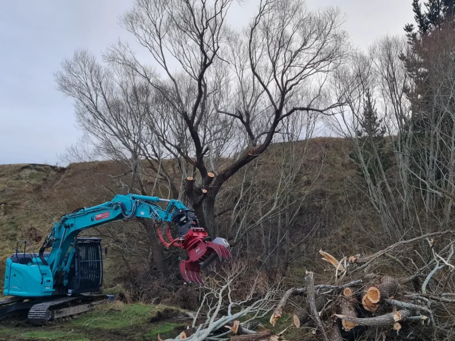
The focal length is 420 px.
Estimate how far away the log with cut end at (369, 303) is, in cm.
627.3
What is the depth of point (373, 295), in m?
6.203
